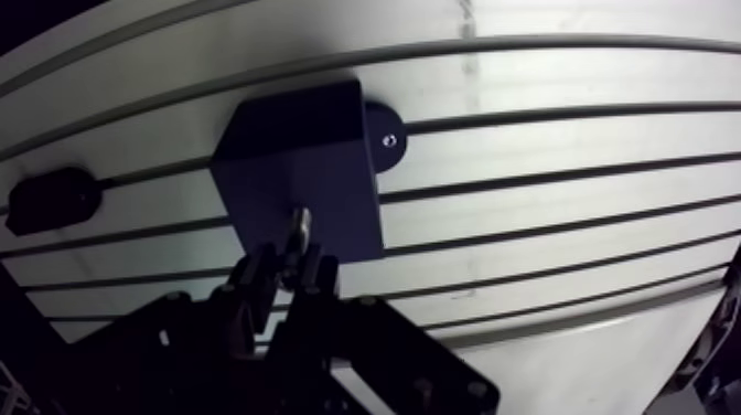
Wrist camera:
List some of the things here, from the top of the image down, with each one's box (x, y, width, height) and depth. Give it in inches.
1. dark blue box: [210, 81, 173, 182], 7.3 in
2. black plastic part: [365, 102, 42, 71], 9.7 in
3. black plastic part: [6, 168, 97, 68], 10.3 in

